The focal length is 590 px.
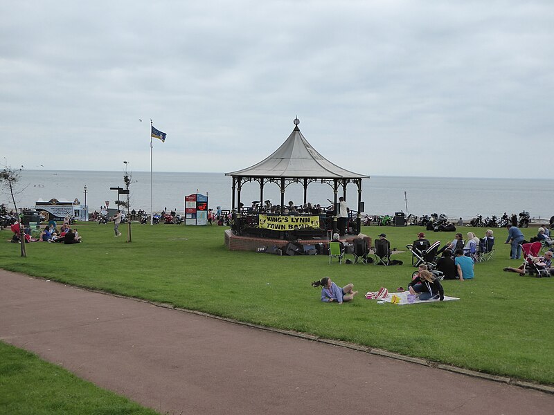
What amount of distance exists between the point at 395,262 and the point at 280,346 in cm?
1087

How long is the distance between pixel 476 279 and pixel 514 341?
277 inches

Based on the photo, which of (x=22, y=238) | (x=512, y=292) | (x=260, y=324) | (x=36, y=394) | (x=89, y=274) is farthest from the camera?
(x=22, y=238)

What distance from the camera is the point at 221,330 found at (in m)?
10.1

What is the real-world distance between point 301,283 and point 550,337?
22.8 ft

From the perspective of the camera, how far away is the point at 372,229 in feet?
125

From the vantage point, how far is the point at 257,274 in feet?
55.7

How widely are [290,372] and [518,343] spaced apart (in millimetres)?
3631

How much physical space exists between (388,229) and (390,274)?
2167 cm

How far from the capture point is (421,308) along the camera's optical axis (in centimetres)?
1169

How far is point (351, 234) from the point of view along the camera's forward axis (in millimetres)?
26609

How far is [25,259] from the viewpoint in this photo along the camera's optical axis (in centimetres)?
1947

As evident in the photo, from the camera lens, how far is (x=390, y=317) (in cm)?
1091

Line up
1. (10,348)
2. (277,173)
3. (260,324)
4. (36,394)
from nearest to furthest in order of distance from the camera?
(36,394) < (10,348) < (260,324) < (277,173)

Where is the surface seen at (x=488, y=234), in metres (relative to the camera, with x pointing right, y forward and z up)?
(7.31, 20.44, -0.92)

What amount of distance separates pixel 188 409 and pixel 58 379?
1953 millimetres

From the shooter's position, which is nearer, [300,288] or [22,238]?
[300,288]

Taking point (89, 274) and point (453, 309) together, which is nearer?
point (453, 309)

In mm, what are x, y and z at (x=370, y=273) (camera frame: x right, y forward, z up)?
(2713, 17234, -1926)

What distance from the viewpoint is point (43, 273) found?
16.5 metres

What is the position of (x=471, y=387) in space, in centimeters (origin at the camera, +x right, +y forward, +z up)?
(237, 722, -220)

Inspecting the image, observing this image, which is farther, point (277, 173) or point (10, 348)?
point (277, 173)

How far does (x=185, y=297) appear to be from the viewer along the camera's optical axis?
12.8m
